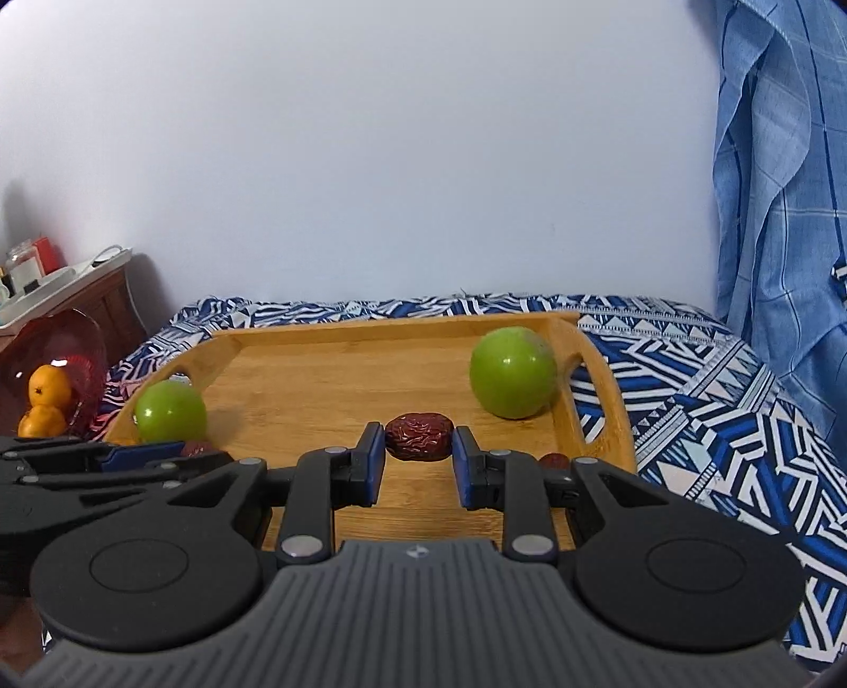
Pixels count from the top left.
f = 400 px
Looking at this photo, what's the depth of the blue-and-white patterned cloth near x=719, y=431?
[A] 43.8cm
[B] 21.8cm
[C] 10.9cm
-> B
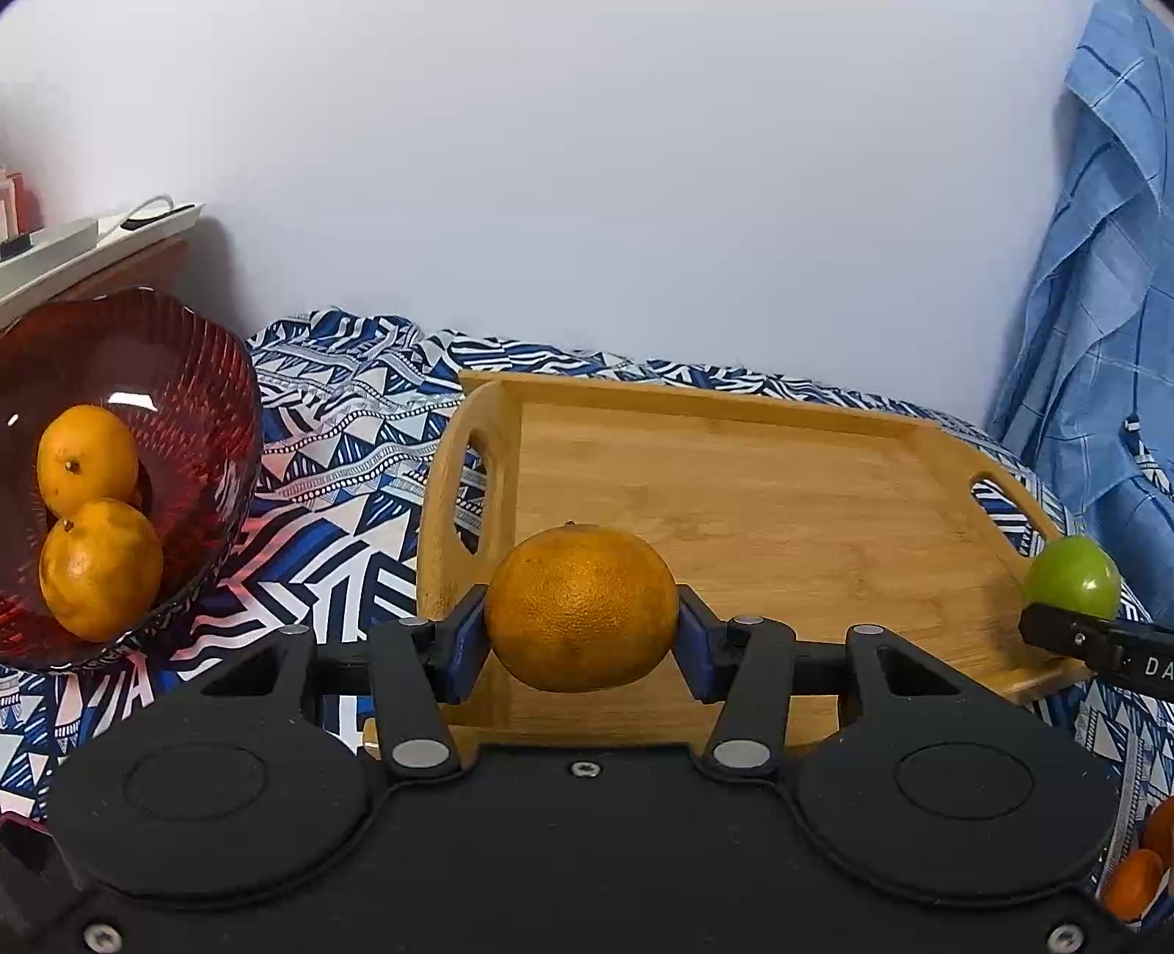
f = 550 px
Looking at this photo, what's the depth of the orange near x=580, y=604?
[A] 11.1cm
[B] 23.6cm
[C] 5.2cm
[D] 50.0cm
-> A
